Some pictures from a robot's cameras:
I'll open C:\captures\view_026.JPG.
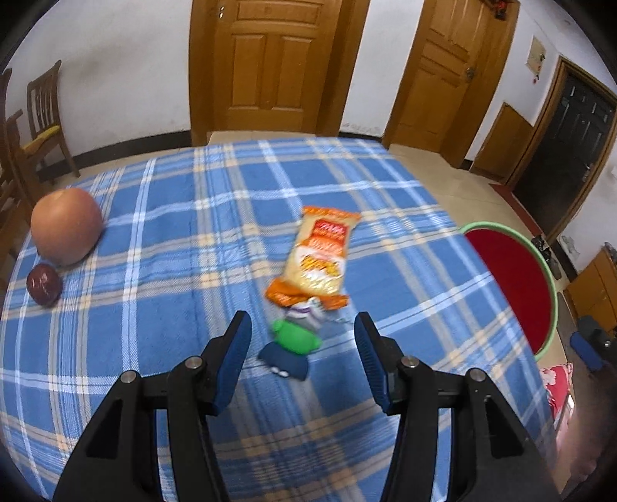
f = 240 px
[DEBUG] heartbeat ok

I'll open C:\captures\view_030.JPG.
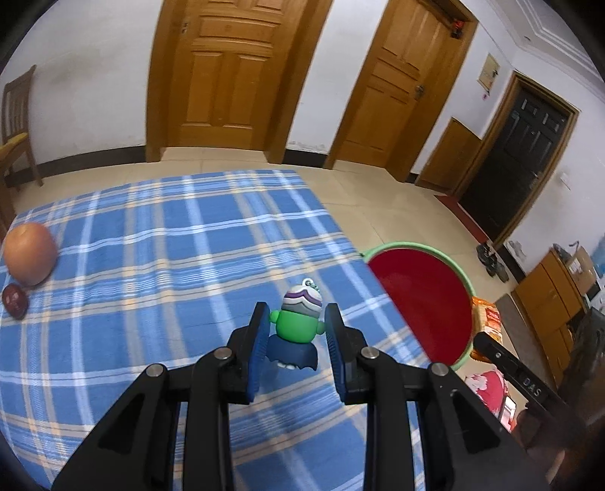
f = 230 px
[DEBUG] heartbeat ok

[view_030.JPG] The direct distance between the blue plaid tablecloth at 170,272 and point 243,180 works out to 0.19 metres.
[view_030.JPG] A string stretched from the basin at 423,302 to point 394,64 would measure 1.99 metres.
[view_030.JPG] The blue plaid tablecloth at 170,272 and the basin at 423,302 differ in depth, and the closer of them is the blue plaid tablecloth.
